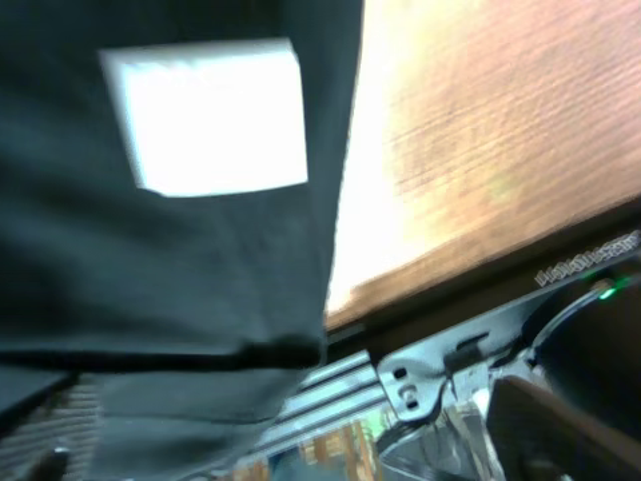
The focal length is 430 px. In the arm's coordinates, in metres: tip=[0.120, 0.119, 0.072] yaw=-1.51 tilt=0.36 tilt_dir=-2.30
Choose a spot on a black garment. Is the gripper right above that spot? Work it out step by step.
Black garment: at (51, 273)
Going straight down, the gripper lands at: (238, 204)
Error right in the picture ≈ -0.067 m
Error up in the picture ≈ -0.018 m
Picture right, in the arm's axes = (cos(yaw), sin(yaw)) = (cos(-1.51), sin(-1.51)) = (0.061, -0.998)
Picture up, in the arm's axes = (-sin(yaw), cos(yaw)) = (0.998, 0.061)
Move = error right · picture right + error up · picture up = -0.067 · (0.061, -0.998) + (-0.018) · (0.998, 0.061) = (-0.022, 0.066) m
Target = tip + move = (0.120, 0.119) + (-0.022, 0.066) = (0.098, 0.185) m
Length of the move = √((-0.022)² + 0.066²) = 0.070 m
Lined up (within 0.02 m)? 0.070 ≥ 0.02, so no
